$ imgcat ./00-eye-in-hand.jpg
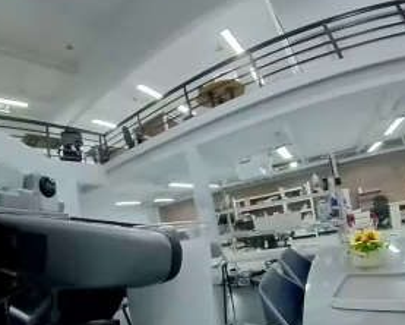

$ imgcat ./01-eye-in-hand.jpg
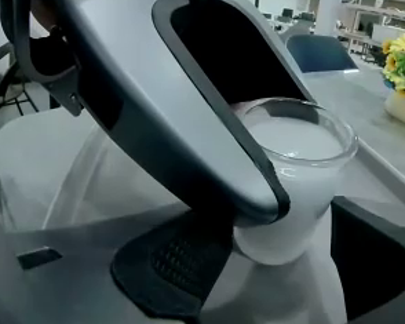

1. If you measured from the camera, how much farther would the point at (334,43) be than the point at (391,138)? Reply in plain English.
0.35 m behind.
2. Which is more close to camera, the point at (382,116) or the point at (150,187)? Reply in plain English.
The point at (150,187) is closest.
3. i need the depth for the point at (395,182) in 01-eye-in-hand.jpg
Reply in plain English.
The depth is 0.13 m.
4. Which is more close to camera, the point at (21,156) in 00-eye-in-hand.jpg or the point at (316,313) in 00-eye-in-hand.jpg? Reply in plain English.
The point at (316,313) in 00-eye-in-hand.jpg.
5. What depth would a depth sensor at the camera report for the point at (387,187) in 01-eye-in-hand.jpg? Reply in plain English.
It's about 0.14 m away.
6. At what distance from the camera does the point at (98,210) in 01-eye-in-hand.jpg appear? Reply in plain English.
Around 0.16 m.
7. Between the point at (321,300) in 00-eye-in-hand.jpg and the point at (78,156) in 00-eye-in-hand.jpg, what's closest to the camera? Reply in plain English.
The point at (321,300) in 00-eye-in-hand.jpg is in front.
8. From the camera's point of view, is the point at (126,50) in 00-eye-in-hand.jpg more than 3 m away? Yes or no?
Yes.
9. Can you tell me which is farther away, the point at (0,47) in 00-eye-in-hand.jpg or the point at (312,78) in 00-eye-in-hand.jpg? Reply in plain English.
It would be the point at (0,47) in 00-eye-in-hand.jpg.
